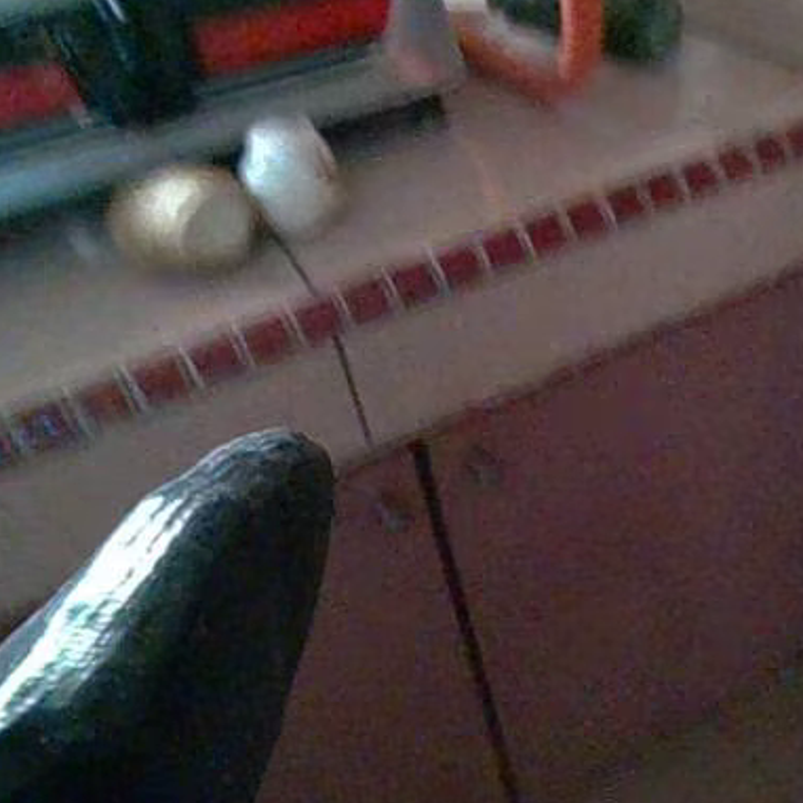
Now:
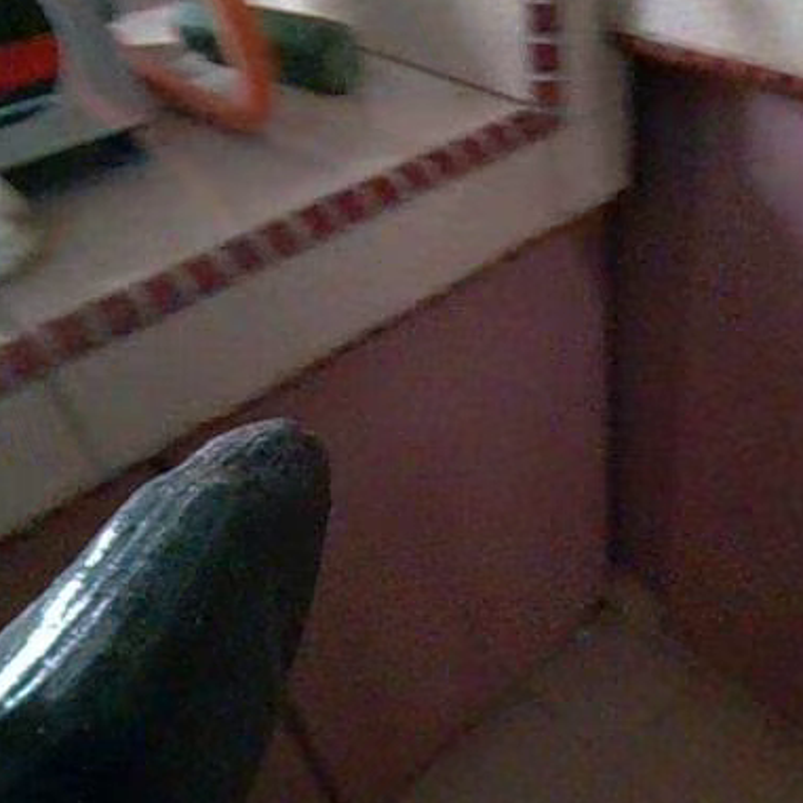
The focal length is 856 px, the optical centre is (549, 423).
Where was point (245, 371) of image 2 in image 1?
[523, 360]
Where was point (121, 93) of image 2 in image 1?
[438, 53]
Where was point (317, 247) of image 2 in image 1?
[618, 232]
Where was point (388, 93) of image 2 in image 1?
[705, 72]
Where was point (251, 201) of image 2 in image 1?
[555, 176]
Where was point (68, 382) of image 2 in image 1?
[354, 349]
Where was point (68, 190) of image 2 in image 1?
[372, 148]
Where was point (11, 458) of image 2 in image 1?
[291, 420]
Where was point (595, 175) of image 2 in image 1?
out of view
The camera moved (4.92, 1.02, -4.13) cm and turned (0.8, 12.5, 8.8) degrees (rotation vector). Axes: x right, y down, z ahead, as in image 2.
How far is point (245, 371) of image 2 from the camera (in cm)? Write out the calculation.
Match in image 1: (523, 360)
Lens distortion: small
Corrected for the turn = (523, 360) rotated by (-0.8, -12.5, -8.8) degrees = (324, 390)
Parallax in x = 324 − 245 = 79 px
Pixels from centre = 324 − 549 = -225 px
Depth = (focal length × move right − pixels from centre × move ahead) / parallax = (856 × 4.92 − (-225) × (-4.13)) / 79 = (4211.52 − 929.25) / 79 = 3282.27 / 79 = 41.5 cm
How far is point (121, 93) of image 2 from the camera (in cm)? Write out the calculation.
Match in image 1: (438, 53)
Lens distortion: small
Corrected for the turn = (438, 53) rotated by (-0.8, -12.5, -8.8) degrees = (182, 82)
Parallax in x = 182 − 121 = 61 px
Pixels from centre = 182 − 549 = -367 px
Depth = (focal length × move right − pixels from centre × move ahead) / parallax = (856 × 4.92 − (-367) × (-4.13)) / 61 = (4211.52 − 1515.71) / 61 = 2695.81 / 61 = 44.2 cm
